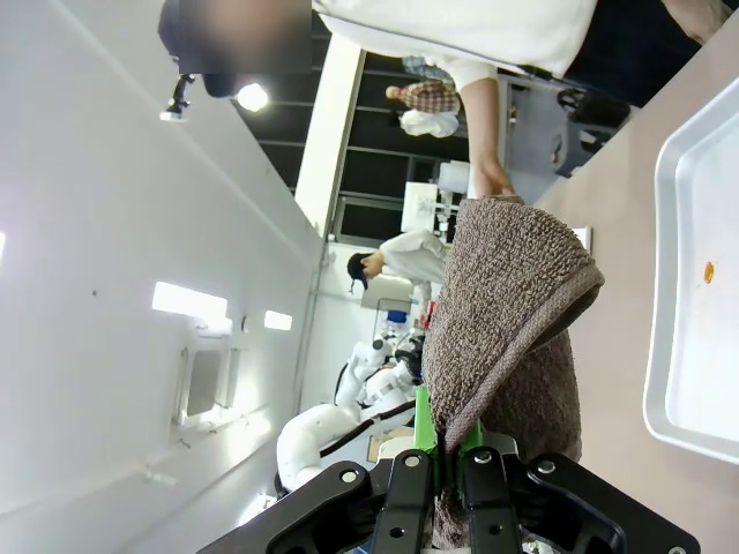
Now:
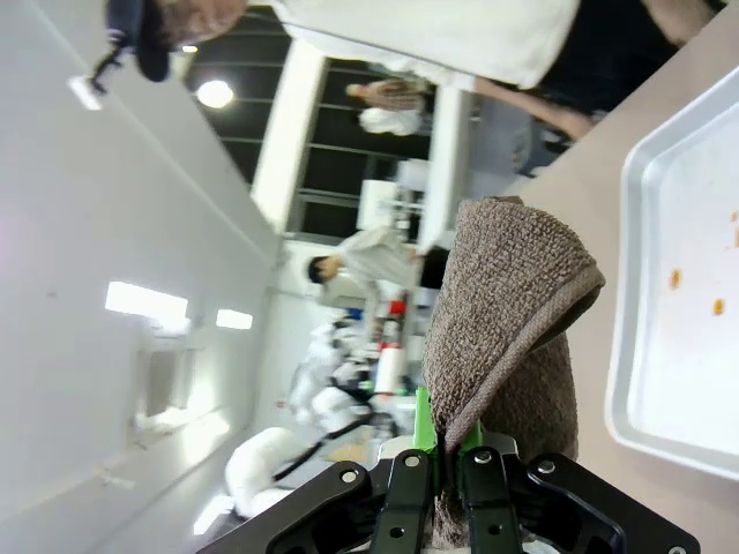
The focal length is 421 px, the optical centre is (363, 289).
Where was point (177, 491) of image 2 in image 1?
[219, 489]
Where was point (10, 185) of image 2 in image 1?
[52, 190]
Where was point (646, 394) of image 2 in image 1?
[681, 388]
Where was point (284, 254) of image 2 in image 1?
[327, 257]
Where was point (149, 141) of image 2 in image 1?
[190, 146]
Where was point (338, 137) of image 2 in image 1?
[377, 140]
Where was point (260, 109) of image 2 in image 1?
[298, 112]
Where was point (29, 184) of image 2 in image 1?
[71, 188]
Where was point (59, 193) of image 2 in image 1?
[102, 197]
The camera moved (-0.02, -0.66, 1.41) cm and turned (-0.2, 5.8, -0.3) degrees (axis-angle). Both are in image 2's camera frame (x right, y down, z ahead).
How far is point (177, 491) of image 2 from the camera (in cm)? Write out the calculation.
Same point in image 1: (219, 489)
Lens distortion: too large to triangulate
Depth ≈ 326.0 cm
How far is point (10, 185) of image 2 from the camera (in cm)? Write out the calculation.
Same point in image 1: (52, 190)
Lens distortion: too large to triangulate
Depth ≈ 127.1 cm
